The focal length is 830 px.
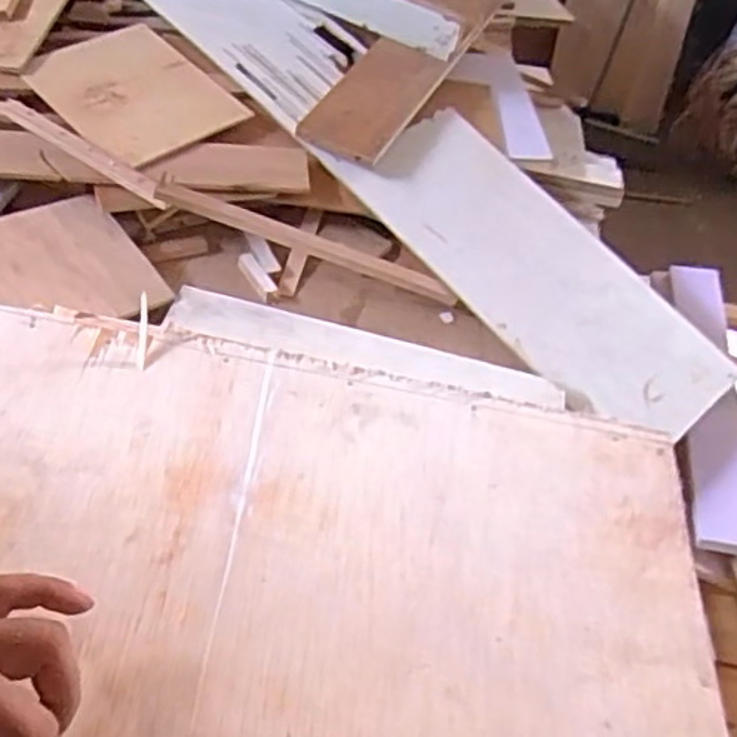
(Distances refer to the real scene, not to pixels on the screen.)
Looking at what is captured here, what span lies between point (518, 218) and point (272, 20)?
51.3 cm

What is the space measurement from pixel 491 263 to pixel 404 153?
209mm

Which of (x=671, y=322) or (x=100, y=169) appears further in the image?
(x=671, y=322)

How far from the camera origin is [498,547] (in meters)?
0.464

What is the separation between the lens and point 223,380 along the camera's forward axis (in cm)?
51.6

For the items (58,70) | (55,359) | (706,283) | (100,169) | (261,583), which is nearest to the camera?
(261,583)

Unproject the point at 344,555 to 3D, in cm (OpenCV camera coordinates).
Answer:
(-1.3, 9.8, 44.3)

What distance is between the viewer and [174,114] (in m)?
1.051

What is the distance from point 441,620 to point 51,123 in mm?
832

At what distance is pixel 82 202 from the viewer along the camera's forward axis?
3.239 feet

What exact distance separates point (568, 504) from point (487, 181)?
0.714m

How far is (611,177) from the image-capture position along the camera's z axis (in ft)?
4.166

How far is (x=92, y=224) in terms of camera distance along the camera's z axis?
98.2cm

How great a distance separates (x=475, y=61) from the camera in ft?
4.473

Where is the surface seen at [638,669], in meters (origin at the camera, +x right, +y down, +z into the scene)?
(0.133, 0.148, 0.428)

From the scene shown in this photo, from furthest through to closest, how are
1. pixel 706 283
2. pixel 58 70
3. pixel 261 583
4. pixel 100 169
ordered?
pixel 706 283 → pixel 58 70 → pixel 100 169 → pixel 261 583

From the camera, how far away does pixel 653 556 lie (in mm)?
477

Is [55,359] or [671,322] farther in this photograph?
[671,322]

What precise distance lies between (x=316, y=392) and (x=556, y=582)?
0.579 ft

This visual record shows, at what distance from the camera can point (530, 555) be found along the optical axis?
463 mm

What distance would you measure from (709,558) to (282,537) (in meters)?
0.732

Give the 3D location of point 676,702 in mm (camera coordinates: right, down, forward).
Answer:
(148, 161, 421)

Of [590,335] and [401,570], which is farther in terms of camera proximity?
[590,335]
